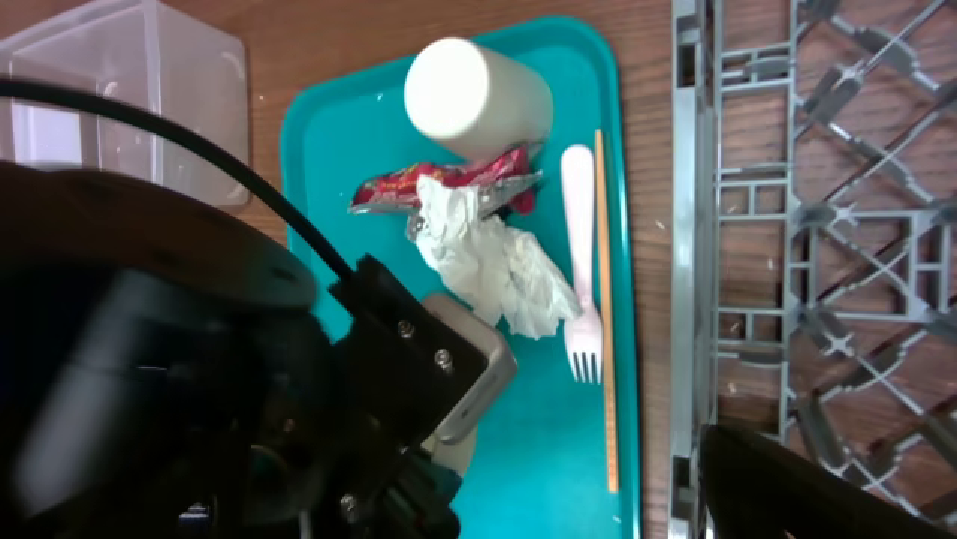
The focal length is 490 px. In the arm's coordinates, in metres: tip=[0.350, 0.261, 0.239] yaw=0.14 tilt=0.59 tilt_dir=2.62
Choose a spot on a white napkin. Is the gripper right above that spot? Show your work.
White napkin: at (489, 261)
Going straight down, the gripper lands at: (654, 296)
Gap right in the image ≈ -0.100 m
Gap up in the image ≈ 0.021 m
Image right, in the arm's axes = (cos(yaw), sin(yaw)) = (cos(0.14), sin(0.14)) = (0.990, 0.140)
Image up, in the arm's axes = (-sin(yaw), cos(yaw)) = (-0.140, 0.990)
Move = gap right × image right + gap up × image up = -0.100 × (0.990, 0.140) + 0.021 × (-0.140, 0.990) = (-0.102, 0.007) m
Goal = tip + move = (0.350, 0.261) + (-0.102, 0.007) = (0.248, 0.268) m
Distance to move = √((-0.102)² + 0.007²) = 0.102 m
Lined up (within 0.02 m)? 0.102 ≥ 0.02, so no
